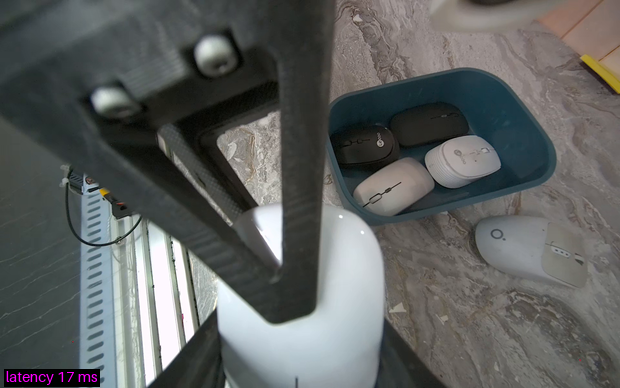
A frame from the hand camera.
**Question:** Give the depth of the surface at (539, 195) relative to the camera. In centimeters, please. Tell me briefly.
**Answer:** Looks like 29.1 cm.

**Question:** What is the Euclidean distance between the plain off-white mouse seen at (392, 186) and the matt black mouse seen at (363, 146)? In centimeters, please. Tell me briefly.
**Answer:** ~6.4 cm

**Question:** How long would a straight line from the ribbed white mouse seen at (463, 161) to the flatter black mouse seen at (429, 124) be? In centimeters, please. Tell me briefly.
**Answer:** About 6.7 cm, straight-line.

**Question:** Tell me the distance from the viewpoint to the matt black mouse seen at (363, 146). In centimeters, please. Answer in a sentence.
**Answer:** It's 29.6 cm away.

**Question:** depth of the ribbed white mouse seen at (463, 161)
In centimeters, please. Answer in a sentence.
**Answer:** The camera is 27.4 cm from the ribbed white mouse seen at (463, 161).

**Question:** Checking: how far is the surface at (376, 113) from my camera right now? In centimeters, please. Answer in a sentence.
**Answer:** I'd estimate 31.0 cm.

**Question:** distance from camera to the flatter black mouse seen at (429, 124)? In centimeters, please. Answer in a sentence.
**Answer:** The camera is 30.9 cm from the flatter black mouse seen at (429, 124).

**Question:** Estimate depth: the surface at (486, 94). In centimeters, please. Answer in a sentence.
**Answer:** I'd estimate 28.8 cm.

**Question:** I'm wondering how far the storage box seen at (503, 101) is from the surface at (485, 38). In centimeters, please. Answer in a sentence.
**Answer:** I get 21.6 cm.

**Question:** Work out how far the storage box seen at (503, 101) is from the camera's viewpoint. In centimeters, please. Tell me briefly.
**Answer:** Approximately 27.8 cm.

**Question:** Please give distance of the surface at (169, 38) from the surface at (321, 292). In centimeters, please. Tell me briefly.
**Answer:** 7.0 cm or so.

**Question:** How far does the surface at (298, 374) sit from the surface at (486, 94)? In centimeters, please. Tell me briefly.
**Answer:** Around 37.5 cm.

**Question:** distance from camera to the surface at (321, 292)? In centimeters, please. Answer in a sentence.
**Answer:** It's 6.8 cm away.

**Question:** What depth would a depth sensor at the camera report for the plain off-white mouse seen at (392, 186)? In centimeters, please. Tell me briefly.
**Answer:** 27.4 cm, roughly.

